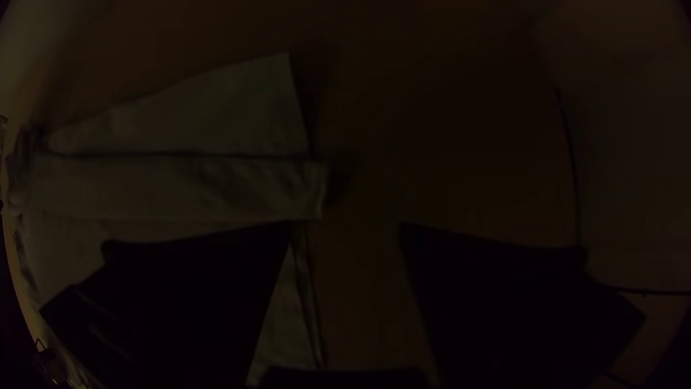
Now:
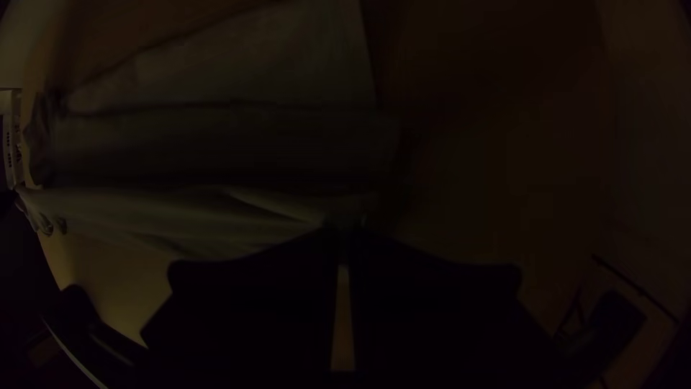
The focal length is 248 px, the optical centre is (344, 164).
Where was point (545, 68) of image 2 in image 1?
[478, 99]
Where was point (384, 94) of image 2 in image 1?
[318, 142]
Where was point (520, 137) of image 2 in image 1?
[460, 168]
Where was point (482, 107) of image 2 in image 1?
[415, 145]
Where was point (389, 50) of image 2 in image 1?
[322, 103]
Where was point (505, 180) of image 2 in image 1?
[452, 212]
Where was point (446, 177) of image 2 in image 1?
[387, 215]
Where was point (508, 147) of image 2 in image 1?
[449, 179]
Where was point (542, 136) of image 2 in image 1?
[485, 164]
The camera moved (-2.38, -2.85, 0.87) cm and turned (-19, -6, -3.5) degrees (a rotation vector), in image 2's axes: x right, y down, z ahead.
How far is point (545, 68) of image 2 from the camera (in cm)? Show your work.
In image 1: (478, 99)
Lens distortion: too large to triangulate
Depth ≈ 14.7 cm
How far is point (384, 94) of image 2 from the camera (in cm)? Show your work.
In image 1: (318, 142)
Lens distortion: small
With the camera's turn undone = (318, 142) rotated by (19, 6, 3.5) degrees = (347, 53)
Disparity in y = 53 - 94 = -41 px
Pixels from centre = 53 - 164 = -111 px
Depth = (focal length * move down - pixels from centre * move ahead) / disparity = (248 * (-2.85) - (-111) * 0.87) / (-41) = (-706.8 - (-96.57)) / (-41) = -610.23 / (-41) = 14.9 cm
